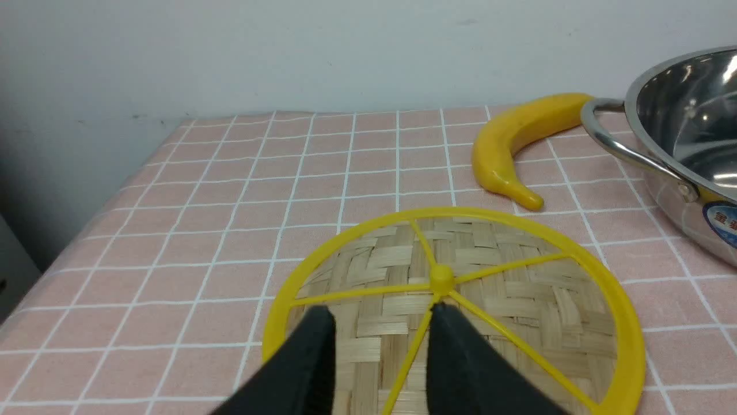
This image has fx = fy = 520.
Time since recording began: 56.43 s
### In terms of distance to the camera, which is greater: the spot at pixel <413, 238> or the lid near <489, 299>?
the spot at pixel <413, 238>

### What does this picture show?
A tiled counter holds a round woven item with yellow trim, a yellow banana and a shiny metal container with a handle.

### Checking: how far is the spot at pixel <6, 369> from my camera right now? [cm] Spell it out.
thirty-three centimetres

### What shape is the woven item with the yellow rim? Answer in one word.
Round

### Estimate the camera's range to the spot at pixel <98, 75>. [cm] Spell it out.
fifty-nine centimetres

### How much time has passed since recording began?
56.43 seconds

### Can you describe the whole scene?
The view looks across a counter covered in pinkish-beige tiles with pale grout lines, with a plain light wall behind it. A woven disc with yellow edging and spokes lies near the front, a banana sits further back, and a shiny metal container is partly in view on the right. Two dark, blurry gripper fingers show at the bottom edge.

